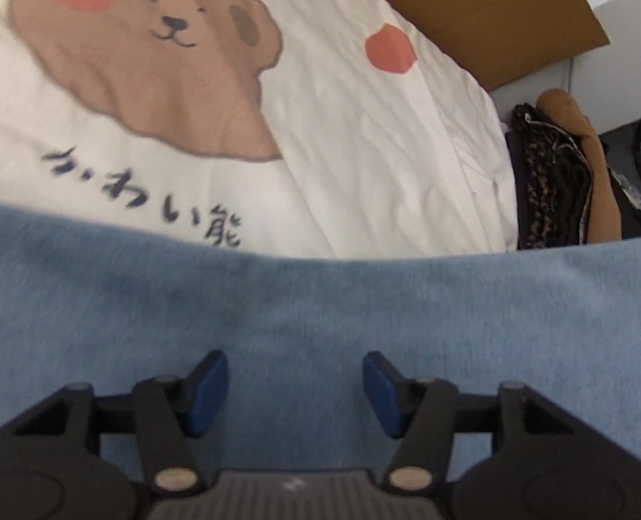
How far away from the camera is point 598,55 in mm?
453

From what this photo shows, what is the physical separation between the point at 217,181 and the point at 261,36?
0.434 ft

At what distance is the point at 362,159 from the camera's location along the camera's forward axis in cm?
28.6

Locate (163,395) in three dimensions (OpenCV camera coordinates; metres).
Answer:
(-0.038, 0.033, 0.088)

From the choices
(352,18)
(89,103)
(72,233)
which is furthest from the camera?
(352,18)

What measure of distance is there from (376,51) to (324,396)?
333 millimetres

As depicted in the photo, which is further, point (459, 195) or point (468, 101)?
point (468, 101)

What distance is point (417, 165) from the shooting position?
1.098ft

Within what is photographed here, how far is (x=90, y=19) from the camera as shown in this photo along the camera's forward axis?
0.17 meters

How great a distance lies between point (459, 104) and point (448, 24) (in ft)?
0.38

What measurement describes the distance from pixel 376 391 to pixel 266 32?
0.26 m

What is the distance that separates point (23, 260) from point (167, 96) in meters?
0.12

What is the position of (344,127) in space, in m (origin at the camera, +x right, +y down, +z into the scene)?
(0.018, -0.098, 0.282)

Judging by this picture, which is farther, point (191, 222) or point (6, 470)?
point (191, 222)

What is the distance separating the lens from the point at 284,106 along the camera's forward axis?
249mm

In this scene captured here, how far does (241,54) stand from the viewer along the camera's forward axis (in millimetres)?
236

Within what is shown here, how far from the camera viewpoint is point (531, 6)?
0.37 m

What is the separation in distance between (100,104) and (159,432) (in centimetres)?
16.5

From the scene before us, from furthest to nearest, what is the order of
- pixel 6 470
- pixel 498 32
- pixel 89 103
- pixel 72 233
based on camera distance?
1. pixel 498 32
2. pixel 89 103
3. pixel 72 233
4. pixel 6 470

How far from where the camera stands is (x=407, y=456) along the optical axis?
0.217 feet

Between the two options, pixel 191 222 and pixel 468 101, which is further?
pixel 468 101

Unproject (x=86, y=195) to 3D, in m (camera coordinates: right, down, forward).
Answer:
(-0.103, -0.029, 0.153)

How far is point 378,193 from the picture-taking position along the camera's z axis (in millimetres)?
288
